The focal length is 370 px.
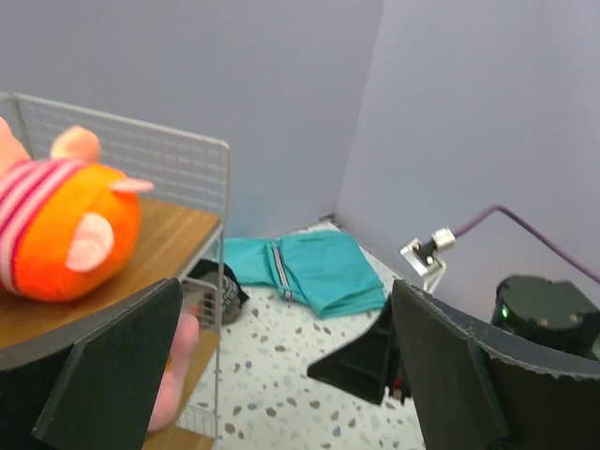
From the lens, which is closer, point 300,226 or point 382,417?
point 382,417

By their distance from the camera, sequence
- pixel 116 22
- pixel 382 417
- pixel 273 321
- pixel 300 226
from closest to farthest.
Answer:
1. pixel 116 22
2. pixel 382 417
3. pixel 273 321
4. pixel 300 226

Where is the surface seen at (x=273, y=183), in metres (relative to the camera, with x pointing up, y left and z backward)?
(0.115, 0.084, -0.945)

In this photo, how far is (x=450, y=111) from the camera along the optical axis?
2.657ft

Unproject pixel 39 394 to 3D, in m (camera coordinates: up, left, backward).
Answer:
(-0.031, 0.050, -0.068)

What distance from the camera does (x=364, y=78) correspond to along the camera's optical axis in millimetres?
954

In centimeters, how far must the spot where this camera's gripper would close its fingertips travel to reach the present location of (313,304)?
66.4

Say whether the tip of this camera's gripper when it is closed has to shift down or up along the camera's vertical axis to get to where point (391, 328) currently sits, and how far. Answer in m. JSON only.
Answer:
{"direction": "down", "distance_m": 0.066}

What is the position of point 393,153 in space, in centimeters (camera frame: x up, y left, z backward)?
(19.6, -22.9, -95.9)

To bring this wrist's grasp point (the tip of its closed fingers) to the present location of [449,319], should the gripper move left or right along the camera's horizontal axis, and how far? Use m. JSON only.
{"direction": "right", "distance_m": 0.047}

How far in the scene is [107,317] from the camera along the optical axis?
10.0 centimetres

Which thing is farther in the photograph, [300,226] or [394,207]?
[300,226]

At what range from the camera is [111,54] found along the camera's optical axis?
0.57 metres

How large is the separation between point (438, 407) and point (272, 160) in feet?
2.76

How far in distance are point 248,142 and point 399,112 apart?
0.39 metres

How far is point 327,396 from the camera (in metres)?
0.65

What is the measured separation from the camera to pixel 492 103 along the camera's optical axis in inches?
29.00

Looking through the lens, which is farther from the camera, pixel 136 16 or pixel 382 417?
pixel 382 417

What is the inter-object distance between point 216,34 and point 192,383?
1.923 ft

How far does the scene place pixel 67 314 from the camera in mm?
214

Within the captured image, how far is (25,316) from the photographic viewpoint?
20.8 cm

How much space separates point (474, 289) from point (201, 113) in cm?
73.0

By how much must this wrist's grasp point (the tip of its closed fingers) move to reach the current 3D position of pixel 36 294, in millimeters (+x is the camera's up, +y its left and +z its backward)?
(-12, 139, -49)

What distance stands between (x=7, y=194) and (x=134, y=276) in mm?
87

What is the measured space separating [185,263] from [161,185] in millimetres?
94

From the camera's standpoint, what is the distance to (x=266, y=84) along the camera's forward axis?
779mm

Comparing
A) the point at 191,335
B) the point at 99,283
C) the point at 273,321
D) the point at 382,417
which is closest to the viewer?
the point at 99,283
